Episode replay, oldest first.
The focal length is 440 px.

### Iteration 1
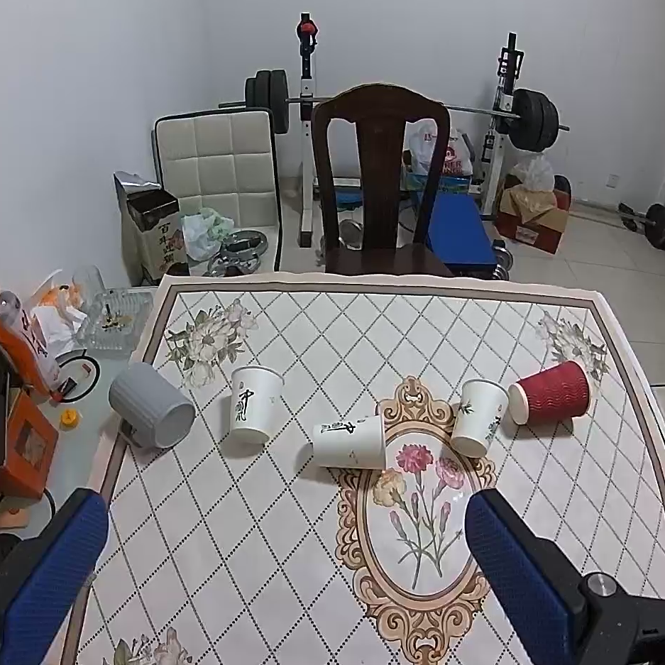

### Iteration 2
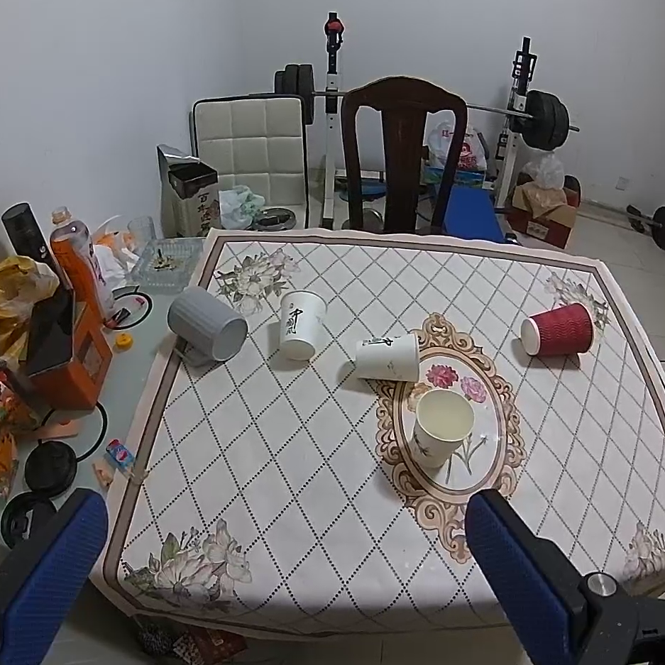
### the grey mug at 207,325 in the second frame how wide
8.3 cm

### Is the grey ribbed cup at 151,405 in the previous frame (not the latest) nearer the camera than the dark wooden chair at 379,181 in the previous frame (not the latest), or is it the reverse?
the grey ribbed cup

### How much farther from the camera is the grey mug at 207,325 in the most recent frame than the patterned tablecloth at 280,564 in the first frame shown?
14.6 cm

